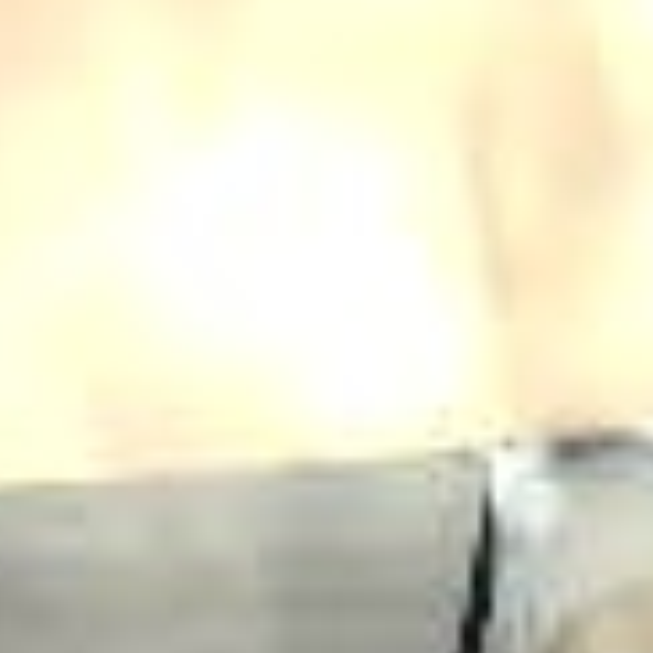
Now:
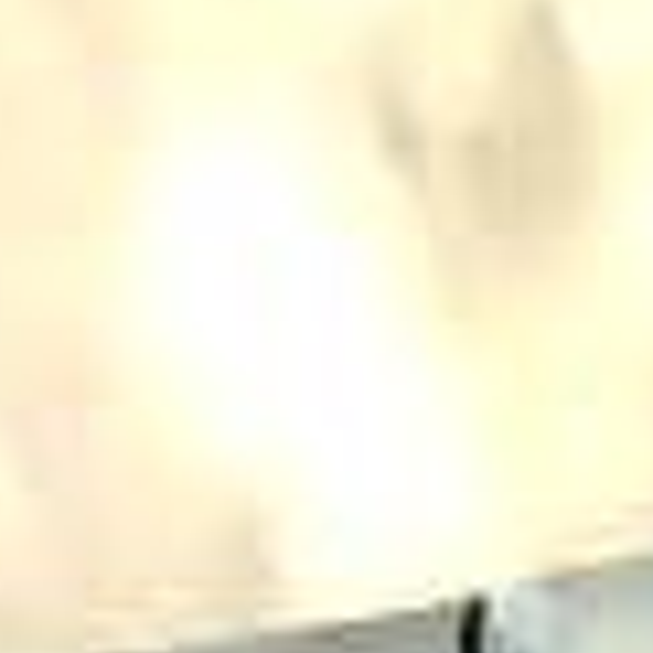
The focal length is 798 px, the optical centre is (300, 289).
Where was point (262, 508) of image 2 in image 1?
[283, 337]
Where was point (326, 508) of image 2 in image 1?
[347, 344]
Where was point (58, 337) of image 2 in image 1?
[114, 139]
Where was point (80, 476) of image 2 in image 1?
[108, 286]
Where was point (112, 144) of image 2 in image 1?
out of view
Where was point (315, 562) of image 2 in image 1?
[327, 402]
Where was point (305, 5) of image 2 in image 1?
out of view
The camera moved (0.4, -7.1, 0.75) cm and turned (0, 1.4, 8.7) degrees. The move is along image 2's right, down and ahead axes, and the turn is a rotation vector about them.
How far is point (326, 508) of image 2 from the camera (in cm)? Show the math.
Match in image 1: (347, 344)
Lens distortion: small
Corrected for the turn = (347, 344) rotated by (0, -1.4, -8.7) degrees = (335, 338)
Parallax in y = 338 - 508 = -170 px
Pixels from centre = 338 - 289 = 49 px
Depth = (focal length · move down - pixels from centre · move ahead) / parallax = (798 · (-7.1) - 49 · 0.75) / (-170) = (-5665.8 - 36.75) / (-170) = -5702.55 / (-170) = 33.5 cm
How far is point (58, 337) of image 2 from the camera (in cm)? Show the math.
Match in image 1: (114, 139)
Lens distortion: small
Corrected for the turn = (114, 139) rotated by (0, -1.4, -8.7) degrees = (73, 170)
Parallax in y = 170 - 337 = -167 px
Pixels from centre = 170 - 289 = -119 px
Depth = (focal length · move down - pixels from centre · move ahead) / parallax = (798 · (-7.1) - (-119) · 0.75) / (-167) = (-5665.8 - (-89.25)) / (-167) = -5576.55 / (-167) = 33.4 cm
